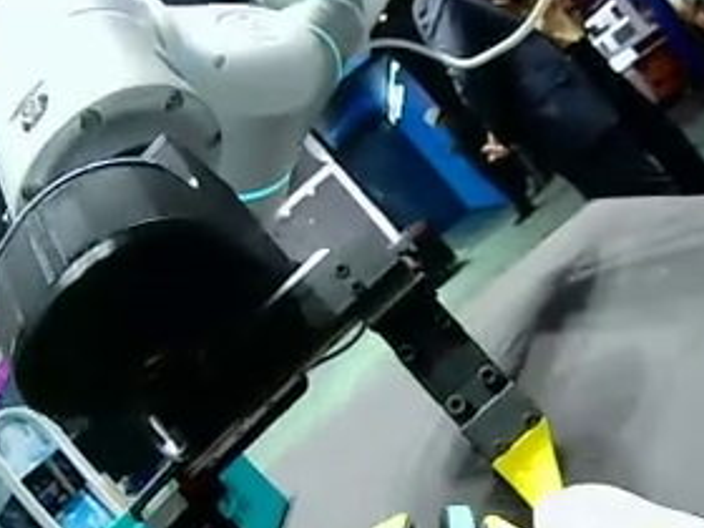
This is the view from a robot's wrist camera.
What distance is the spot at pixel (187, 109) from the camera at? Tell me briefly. The camera sees the spot at pixel (187, 109) at a depth of 19.8 cm.
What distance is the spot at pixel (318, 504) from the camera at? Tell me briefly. The camera sees the spot at pixel (318, 504) at a depth of 57.3 cm.
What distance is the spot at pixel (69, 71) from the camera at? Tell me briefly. The camera sees the spot at pixel (69, 71) at a depth of 17.9 cm.
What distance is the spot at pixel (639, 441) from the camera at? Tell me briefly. The camera sees the spot at pixel (639, 441) at a depth of 25.7 cm.
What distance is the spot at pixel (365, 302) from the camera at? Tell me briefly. The camera sees the spot at pixel (365, 302) at a depth of 15.2 cm.
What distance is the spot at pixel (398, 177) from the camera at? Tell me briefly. The camera sees the spot at pixel (398, 177) at a depth of 601.9 cm.
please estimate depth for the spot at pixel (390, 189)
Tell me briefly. The distance from the camera to the spot at pixel (390, 189) is 605.0 cm.
